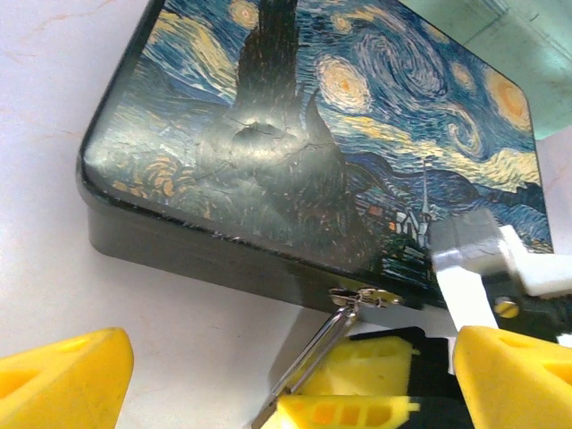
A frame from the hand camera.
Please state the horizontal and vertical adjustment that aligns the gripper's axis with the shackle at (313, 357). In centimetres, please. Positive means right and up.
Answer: +1.2, -7.0
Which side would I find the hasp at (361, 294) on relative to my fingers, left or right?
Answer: right
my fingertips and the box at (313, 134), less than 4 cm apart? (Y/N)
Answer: N.
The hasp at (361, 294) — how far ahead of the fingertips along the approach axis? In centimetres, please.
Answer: 5.1
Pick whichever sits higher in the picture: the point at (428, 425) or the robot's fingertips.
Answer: The robot's fingertips.
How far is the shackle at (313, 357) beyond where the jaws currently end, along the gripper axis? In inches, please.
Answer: 2.3
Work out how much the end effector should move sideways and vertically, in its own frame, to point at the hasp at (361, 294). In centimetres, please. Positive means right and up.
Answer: +3.0, -2.3
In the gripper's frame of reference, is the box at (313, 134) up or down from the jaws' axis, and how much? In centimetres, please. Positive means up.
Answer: +3.8
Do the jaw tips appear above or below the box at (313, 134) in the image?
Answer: Below.
